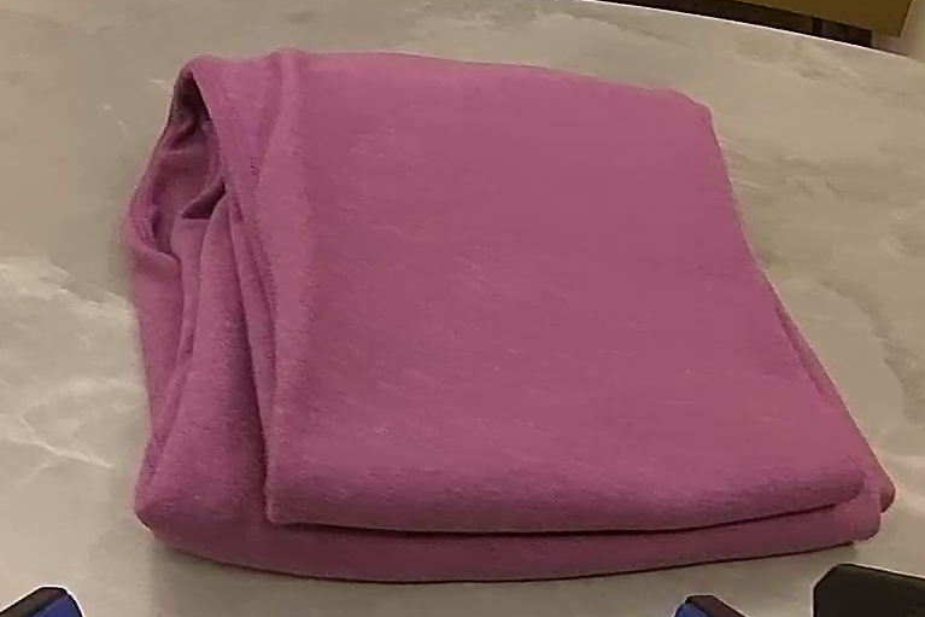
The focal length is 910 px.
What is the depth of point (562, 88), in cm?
33.2
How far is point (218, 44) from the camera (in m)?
0.482
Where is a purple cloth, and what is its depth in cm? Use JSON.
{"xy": [456, 320], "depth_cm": 25.4}
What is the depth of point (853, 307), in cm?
35.8
